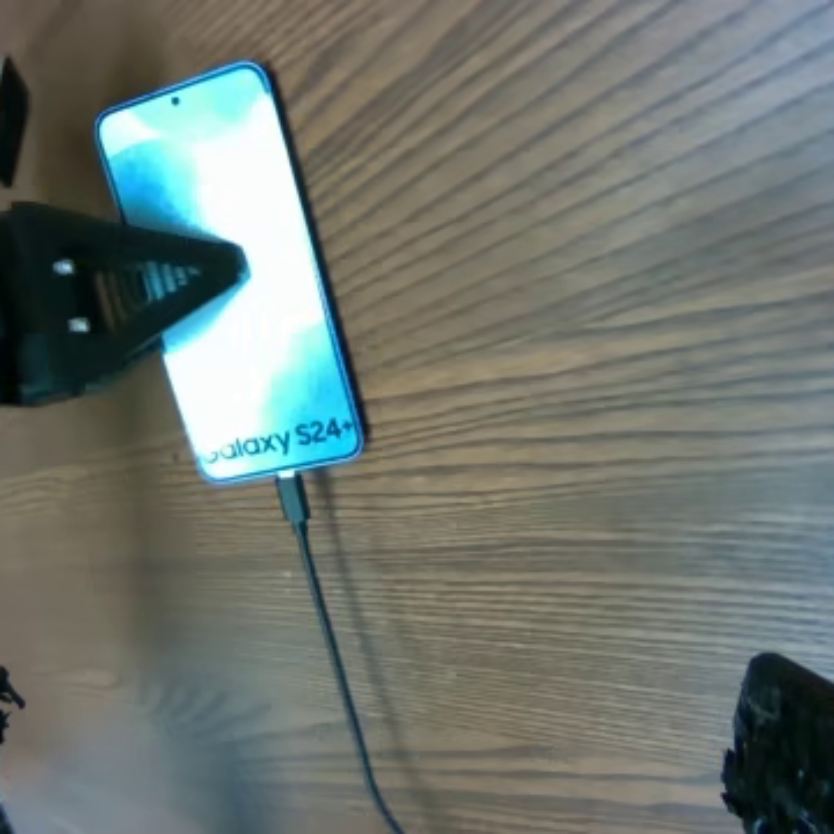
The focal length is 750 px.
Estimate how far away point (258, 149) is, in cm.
29.0
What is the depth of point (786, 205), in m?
0.194
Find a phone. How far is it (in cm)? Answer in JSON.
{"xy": [193, 140], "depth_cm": 29.9}
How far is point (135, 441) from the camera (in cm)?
43.2
